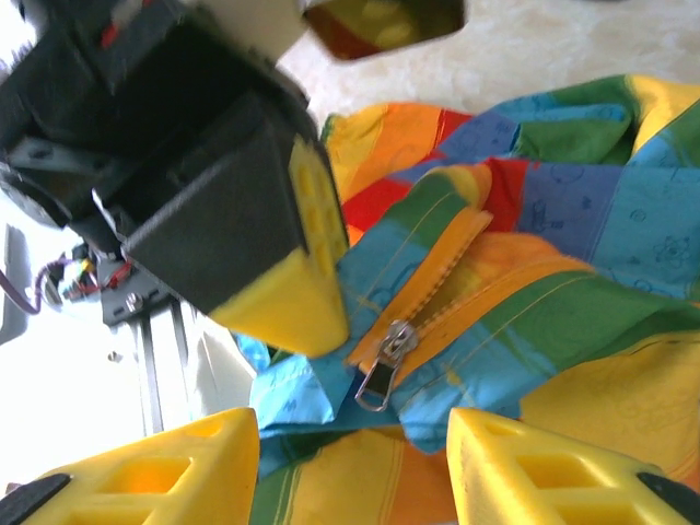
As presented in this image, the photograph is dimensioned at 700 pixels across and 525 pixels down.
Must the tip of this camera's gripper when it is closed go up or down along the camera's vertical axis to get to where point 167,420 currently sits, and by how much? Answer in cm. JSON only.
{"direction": "down", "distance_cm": 7.8}

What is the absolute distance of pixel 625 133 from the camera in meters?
0.304

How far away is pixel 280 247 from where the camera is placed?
11.3cm

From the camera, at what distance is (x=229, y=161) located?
0.114 m

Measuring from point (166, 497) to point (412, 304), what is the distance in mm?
87

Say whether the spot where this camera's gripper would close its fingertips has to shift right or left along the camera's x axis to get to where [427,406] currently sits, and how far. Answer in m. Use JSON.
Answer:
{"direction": "right", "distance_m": 0.022}

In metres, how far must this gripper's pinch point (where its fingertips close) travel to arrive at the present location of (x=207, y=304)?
0.055

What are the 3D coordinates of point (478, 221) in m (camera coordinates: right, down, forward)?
(0.042, -0.015, 0.140)

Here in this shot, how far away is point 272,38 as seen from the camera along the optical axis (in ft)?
0.425

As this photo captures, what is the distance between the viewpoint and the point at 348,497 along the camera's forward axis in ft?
0.788

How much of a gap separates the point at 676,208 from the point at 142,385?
38.4 centimetres

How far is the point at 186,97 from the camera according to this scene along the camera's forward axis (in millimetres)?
111

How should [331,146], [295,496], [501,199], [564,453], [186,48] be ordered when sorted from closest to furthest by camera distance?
[564,453], [186,48], [295,496], [501,199], [331,146]

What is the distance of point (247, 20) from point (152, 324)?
1.025 feet

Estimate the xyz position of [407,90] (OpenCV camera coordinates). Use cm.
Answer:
(6.0, -18.7, 45.3)

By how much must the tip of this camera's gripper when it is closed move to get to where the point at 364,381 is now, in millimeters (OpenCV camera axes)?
(4, 0, 39)

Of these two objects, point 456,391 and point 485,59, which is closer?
point 456,391

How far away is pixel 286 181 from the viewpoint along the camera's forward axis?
11.3cm

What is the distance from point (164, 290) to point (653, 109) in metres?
0.395

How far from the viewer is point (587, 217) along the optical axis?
264mm

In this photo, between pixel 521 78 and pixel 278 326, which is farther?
pixel 521 78

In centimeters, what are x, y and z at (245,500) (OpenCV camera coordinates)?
(-2.1, 4.6, 8.4)

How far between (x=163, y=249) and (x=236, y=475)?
6.9 cm

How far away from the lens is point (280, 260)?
114 millimetres

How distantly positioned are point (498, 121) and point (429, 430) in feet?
0.996

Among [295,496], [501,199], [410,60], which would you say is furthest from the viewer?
[410,60]

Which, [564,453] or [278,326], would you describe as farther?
[278,326]
